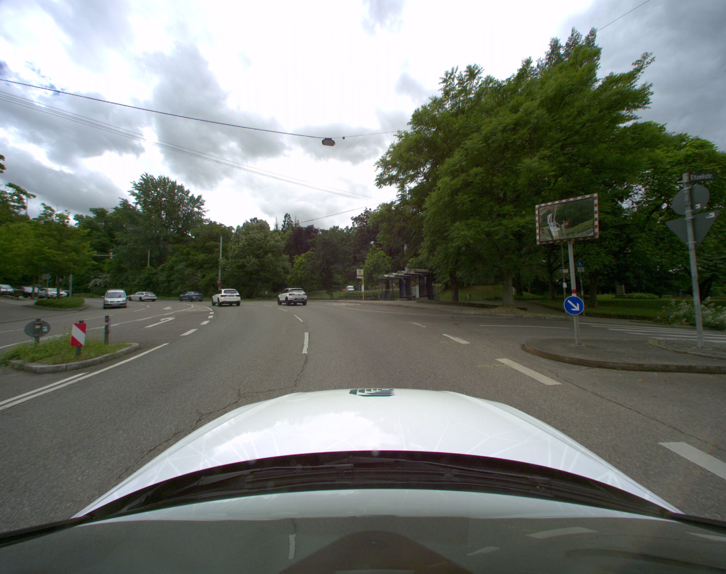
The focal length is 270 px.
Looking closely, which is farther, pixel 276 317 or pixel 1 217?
pixel 1 217

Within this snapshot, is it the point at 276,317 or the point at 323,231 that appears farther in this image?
the point at 323,231

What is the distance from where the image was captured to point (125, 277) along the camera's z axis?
5485cm

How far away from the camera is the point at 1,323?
16.2 metres

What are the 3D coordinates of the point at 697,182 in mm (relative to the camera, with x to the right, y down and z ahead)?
(6934, -2148, 5720)

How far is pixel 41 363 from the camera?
5.79m

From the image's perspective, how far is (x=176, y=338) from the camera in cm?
927

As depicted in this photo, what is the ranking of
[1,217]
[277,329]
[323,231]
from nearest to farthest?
[277,329] < [1,217] < [323,231]

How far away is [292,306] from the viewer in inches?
894

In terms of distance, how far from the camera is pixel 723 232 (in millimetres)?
12972

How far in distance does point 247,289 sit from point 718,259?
55.5m

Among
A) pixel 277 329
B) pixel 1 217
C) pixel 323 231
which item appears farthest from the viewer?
pixel 323 231

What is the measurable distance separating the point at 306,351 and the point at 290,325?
5.00 meters

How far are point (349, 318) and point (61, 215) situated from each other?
31931 mm

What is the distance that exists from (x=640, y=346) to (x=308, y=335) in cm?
848

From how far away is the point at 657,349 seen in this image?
5.58 m

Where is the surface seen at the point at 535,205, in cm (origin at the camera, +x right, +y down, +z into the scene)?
(393, -185, 637)

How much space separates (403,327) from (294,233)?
58.2 m

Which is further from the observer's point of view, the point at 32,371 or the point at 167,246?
the point at 167,246

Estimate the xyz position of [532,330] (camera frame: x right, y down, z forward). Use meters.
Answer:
(5.53, 1.48, 9.16)

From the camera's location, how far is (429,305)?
19.0m

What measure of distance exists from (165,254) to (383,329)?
218 ft

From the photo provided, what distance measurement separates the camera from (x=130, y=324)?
518 inches
